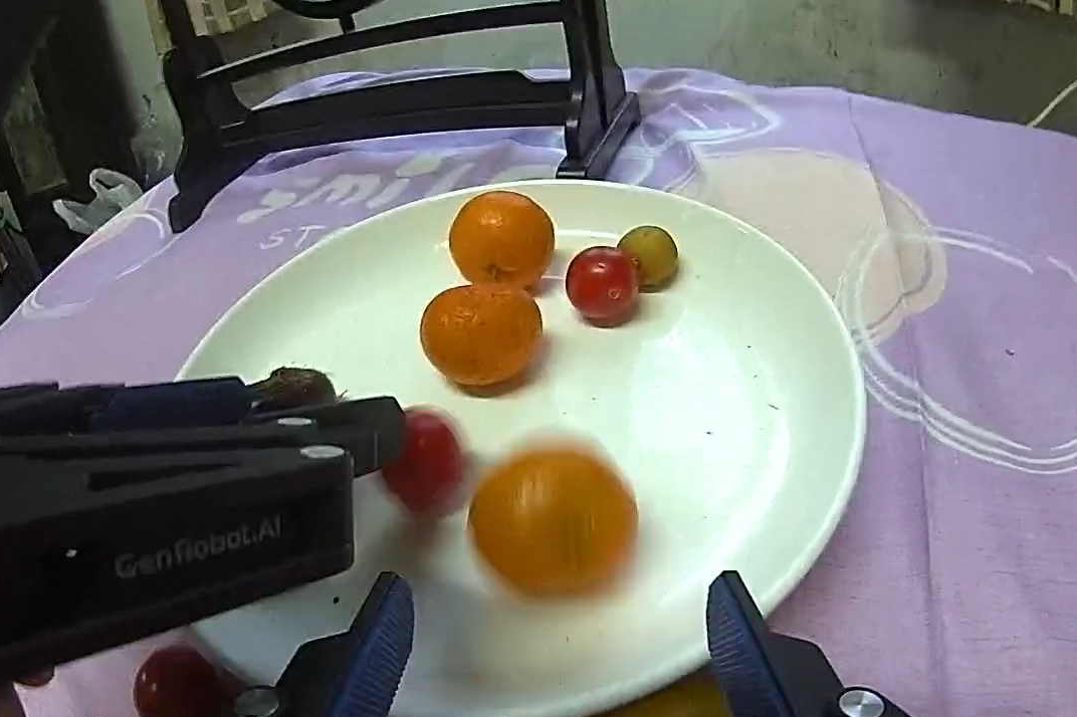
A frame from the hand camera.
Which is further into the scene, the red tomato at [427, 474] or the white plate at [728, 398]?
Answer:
the white plate
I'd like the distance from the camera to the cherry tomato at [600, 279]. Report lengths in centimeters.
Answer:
approx. 23.6 cm
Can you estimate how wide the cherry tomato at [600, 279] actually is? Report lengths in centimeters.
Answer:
approx. 2.9 cm
